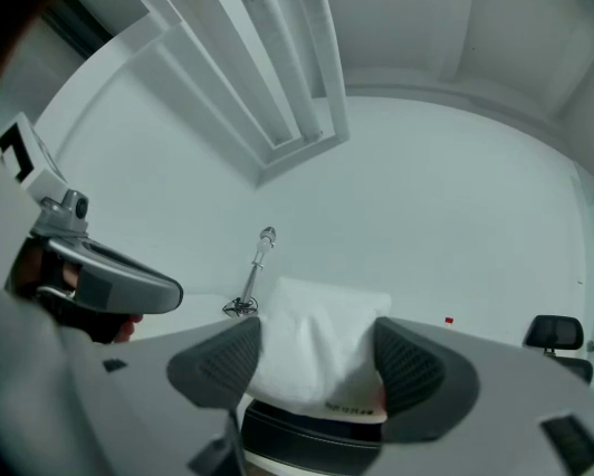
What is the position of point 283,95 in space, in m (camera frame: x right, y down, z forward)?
(-0.105, -0.895, 0.872)

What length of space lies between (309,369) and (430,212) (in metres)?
0.897

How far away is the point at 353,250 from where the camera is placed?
30.26 inches

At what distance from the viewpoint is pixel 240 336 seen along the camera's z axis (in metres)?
0.076

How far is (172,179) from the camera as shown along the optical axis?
24.24 inches

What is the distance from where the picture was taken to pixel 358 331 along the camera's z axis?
85mm

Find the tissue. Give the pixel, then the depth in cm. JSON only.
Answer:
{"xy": [322, 342], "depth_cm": 8.4}

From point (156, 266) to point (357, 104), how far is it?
1608 millimetres

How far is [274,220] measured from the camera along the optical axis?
0.981 meters

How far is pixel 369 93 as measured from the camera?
123.8cm

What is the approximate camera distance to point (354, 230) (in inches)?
31.17

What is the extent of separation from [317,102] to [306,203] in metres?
0.996

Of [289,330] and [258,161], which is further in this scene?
[258,161]

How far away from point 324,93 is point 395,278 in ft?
5.494

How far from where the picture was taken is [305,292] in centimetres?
10.5

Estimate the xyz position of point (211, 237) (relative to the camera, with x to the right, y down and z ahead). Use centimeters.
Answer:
(-46.0, -0.2, 86.5)

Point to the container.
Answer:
(310, 438)

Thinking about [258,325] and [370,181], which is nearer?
[258,325]

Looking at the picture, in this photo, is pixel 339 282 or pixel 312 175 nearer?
pixel 339 282
